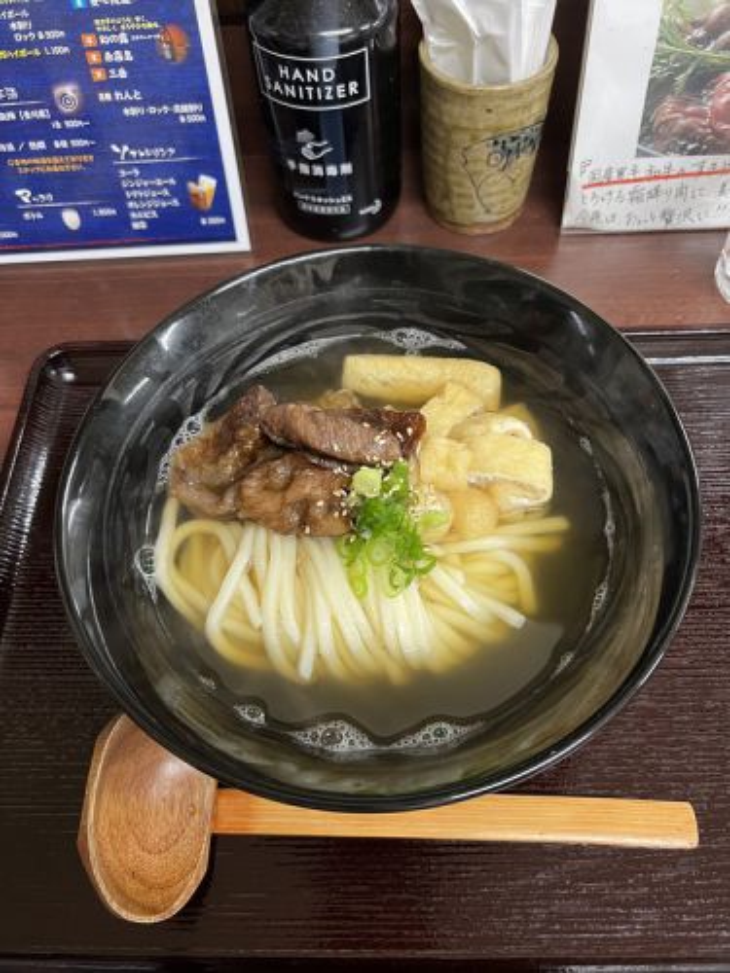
the bowl rim at <433, 792> - width - 199 millimeters
closest between the chopped green onion at <384, 532> and the bowl rim at <433, 792> - the bowl rim
real-world larger the wooden spoon at <189, 804>/the fried tofu at <419, 378> - the wooden spoon
distance from camera to the wooden spoon at <189, 804> - 463 millimeters
the udon noodles at <314, 573> real width - 153 millimeters
